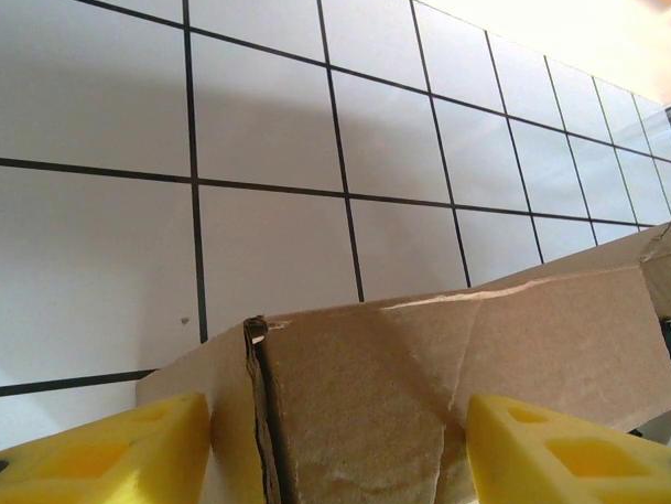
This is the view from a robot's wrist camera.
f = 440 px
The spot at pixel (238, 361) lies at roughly eighty-two millimetres from the camera.
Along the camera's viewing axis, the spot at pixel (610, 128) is five hundred thirty-four millimetres out.
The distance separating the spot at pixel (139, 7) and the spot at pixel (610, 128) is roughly five hundred thirty-three millimetres.
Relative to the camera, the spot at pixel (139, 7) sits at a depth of two hundred forty-nine millimetres.
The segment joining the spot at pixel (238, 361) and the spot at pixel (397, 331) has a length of thirty-three millimetres.
